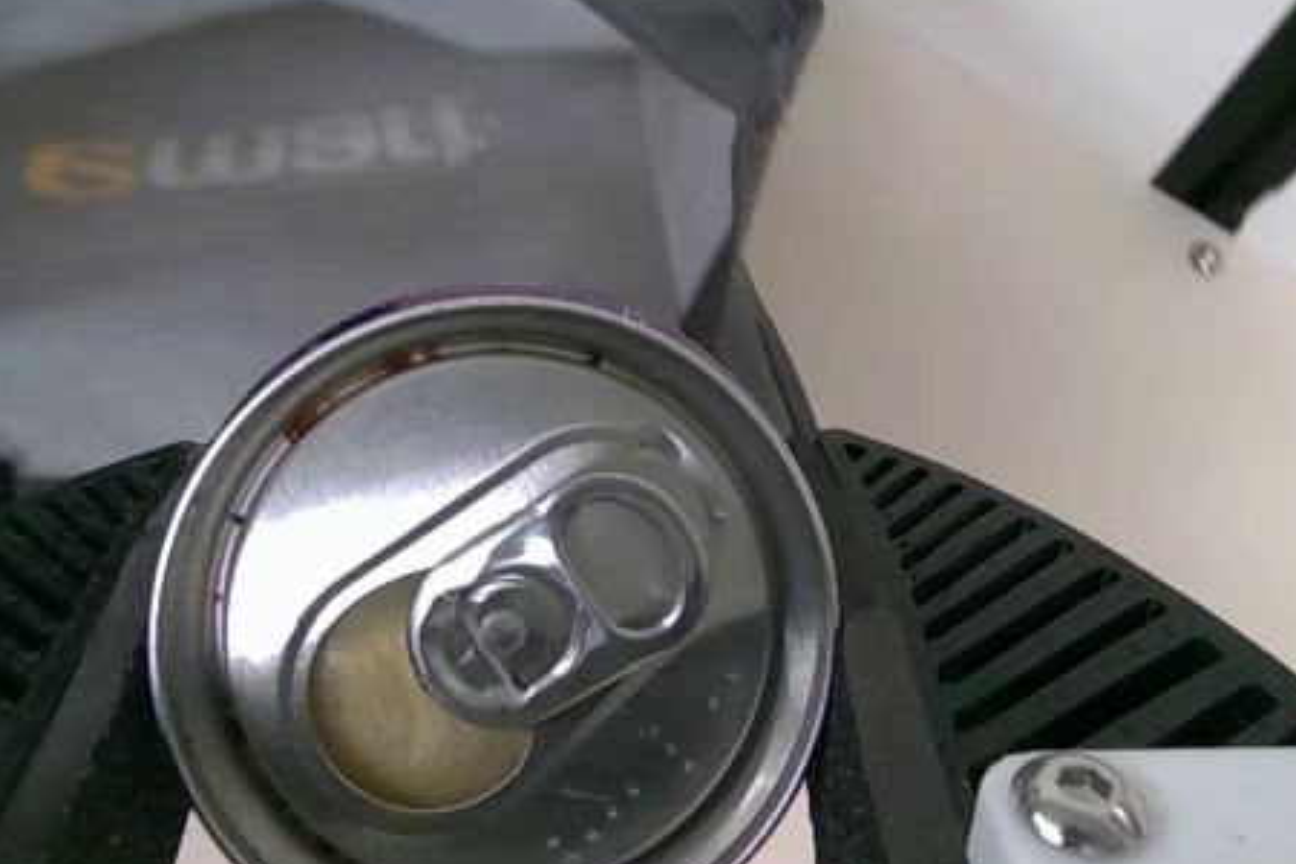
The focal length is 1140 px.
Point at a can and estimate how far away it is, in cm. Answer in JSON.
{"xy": [493, 591], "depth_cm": 9.1}
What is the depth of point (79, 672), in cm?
8.4
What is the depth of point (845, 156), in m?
0.477
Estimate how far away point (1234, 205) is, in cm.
45.8
